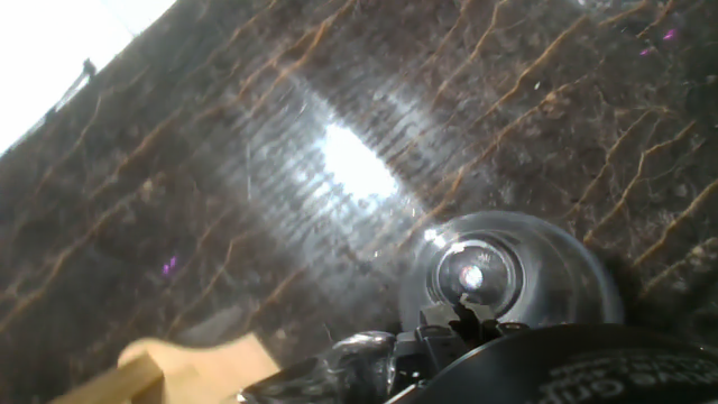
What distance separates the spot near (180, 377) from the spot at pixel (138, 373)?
roughly 1.3 inches
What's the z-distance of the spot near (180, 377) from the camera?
roughly 14.2 inches
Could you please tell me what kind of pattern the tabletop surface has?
Marble-like with branching veins
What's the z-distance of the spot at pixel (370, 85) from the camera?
roughly 14.5 inches
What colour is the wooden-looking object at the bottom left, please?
It is a light tan colour.
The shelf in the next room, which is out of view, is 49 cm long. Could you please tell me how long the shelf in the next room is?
The shelf in the next room is 49 cm long.
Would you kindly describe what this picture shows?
A gripper is reaching towards a clear, round, cup-like object on a dark, veined surface, with a bright reflection in the middle and a pale wooden-looking item at the bottom left.
